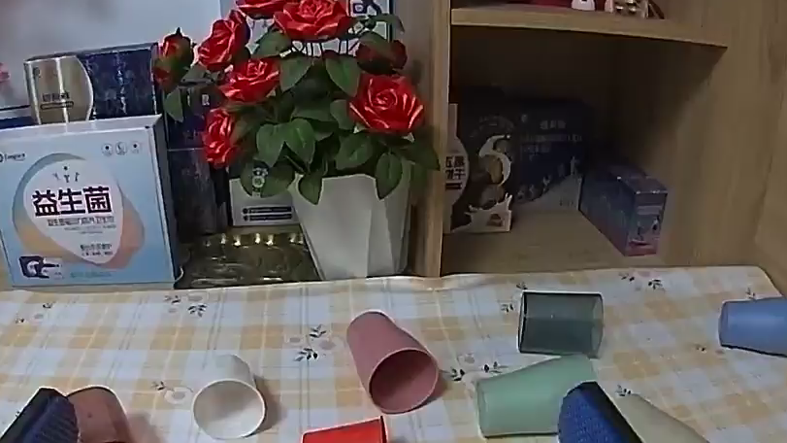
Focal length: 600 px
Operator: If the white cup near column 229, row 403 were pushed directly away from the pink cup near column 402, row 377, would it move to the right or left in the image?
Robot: left
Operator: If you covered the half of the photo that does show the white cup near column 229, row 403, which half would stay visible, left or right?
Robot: right
